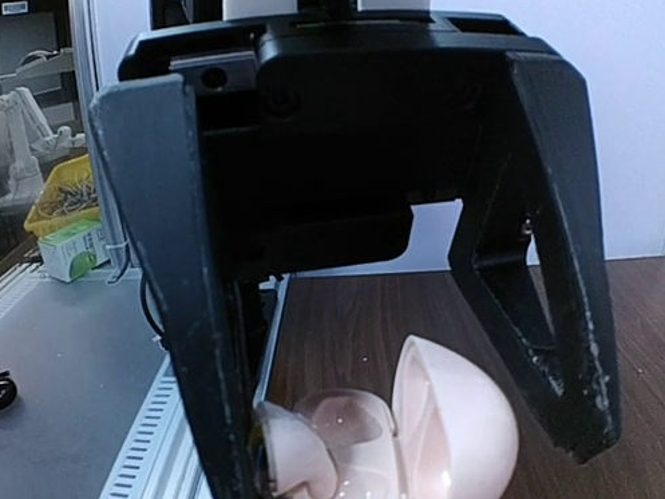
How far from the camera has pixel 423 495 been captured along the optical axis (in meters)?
0.065

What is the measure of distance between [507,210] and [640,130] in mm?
746

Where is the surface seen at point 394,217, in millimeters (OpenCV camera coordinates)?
(16, -8, 119)

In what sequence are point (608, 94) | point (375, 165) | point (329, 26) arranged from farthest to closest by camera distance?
point (608, 94) → point (375, 165) → point (329, 26)

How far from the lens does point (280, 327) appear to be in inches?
22.05

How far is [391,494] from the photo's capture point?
6.7cm

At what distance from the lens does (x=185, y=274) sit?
0.062m

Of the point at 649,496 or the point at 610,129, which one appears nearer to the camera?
the point at 649,496

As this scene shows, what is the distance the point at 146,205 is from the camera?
0.065m

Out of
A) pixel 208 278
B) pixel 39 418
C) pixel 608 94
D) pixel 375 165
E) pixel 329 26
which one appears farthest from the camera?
pixel 608 94

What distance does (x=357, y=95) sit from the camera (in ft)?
0.285

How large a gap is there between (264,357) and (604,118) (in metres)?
0.632

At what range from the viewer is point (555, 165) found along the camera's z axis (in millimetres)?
73

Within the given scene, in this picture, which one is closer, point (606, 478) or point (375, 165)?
point (375, 165)

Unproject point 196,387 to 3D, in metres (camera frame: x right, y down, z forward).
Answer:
(-0.019, 0.019, 0.058)

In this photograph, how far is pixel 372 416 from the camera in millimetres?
86

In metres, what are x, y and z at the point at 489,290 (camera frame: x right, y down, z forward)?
(0.038, 0.010, 0.104)

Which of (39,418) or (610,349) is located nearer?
(610,349)

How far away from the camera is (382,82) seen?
8.5 centimetres

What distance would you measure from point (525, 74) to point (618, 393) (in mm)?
61

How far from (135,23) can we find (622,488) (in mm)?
812

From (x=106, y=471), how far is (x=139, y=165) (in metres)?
0.388

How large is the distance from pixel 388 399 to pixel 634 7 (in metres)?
0.703
